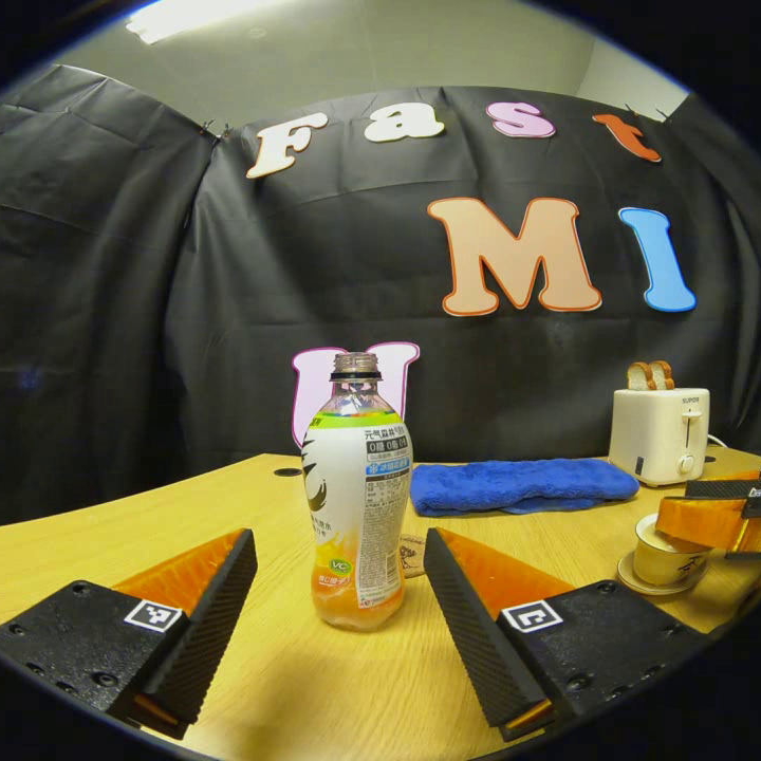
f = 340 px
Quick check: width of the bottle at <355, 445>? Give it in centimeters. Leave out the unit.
5.1
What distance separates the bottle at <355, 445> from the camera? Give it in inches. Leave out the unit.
6.0
